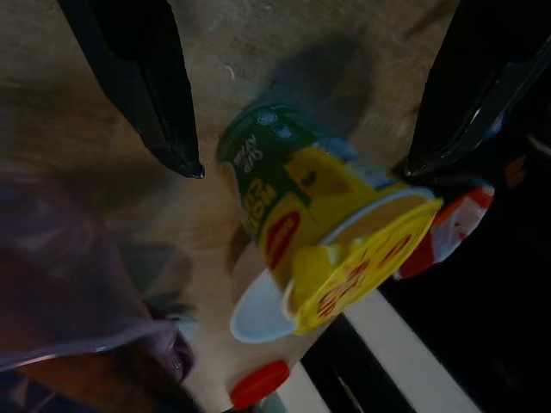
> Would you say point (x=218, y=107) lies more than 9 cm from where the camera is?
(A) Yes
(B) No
A
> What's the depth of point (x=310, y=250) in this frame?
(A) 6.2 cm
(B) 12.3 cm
B
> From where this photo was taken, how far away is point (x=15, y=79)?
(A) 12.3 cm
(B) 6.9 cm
A
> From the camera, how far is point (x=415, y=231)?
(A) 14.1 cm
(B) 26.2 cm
A
